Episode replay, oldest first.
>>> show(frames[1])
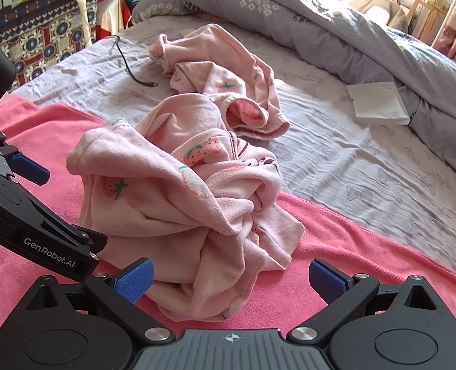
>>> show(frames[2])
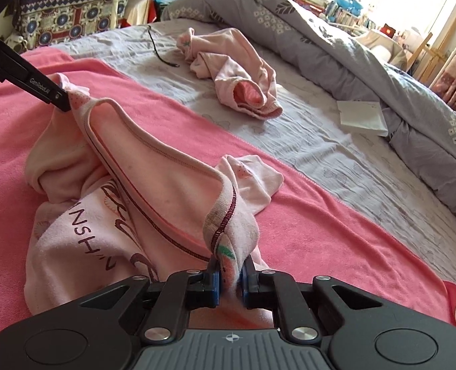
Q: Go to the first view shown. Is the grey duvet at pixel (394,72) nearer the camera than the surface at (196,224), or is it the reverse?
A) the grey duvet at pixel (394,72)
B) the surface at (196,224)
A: B
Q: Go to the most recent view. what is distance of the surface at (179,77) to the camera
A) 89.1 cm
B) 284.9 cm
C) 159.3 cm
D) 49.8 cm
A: D
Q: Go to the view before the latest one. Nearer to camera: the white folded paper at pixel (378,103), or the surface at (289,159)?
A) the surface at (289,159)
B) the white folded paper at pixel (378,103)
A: A
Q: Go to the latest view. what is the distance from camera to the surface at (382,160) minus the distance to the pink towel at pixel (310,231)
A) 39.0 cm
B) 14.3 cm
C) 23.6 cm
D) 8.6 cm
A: C
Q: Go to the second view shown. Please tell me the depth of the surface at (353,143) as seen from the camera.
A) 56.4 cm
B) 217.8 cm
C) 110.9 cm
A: A
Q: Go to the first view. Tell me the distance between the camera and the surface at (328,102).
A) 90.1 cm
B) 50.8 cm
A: B
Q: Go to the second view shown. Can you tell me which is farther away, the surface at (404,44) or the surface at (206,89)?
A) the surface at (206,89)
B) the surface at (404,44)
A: B
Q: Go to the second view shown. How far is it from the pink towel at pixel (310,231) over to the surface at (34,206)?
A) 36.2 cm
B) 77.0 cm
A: A
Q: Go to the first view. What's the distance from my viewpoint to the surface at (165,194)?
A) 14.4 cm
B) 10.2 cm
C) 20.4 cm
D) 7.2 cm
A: C
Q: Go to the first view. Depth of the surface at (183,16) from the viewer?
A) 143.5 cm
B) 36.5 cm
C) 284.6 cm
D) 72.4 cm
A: D
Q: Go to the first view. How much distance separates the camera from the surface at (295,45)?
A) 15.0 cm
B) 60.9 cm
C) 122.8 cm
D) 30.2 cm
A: B
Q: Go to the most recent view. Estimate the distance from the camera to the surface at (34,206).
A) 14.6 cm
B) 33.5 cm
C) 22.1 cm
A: C
